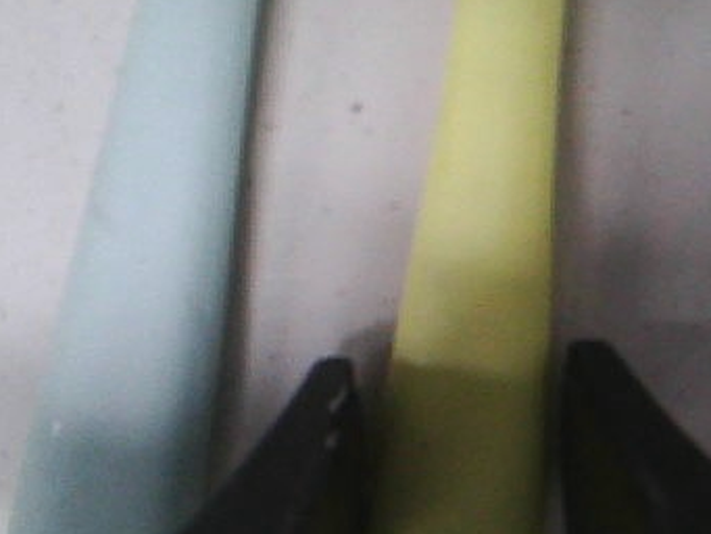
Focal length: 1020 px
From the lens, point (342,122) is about 0.123 meters away.
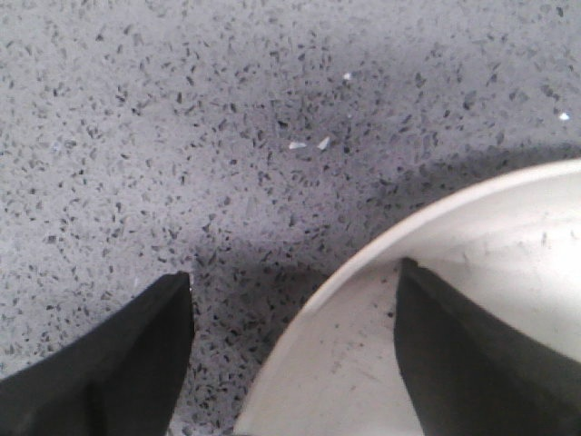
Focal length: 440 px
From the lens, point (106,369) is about 0.074 meters away.
